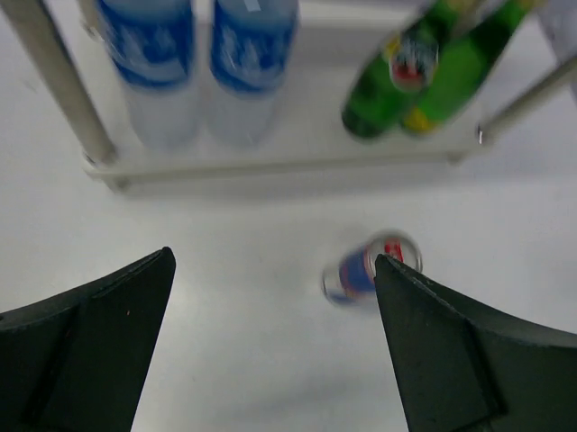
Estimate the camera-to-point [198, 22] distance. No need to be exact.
Estimated at 42 cm.

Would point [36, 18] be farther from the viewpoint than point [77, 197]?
no

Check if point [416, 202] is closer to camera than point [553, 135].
yes

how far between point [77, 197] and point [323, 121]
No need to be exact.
Somewhere around 29 cm.

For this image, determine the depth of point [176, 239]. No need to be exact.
I'd estimate 40 cm.

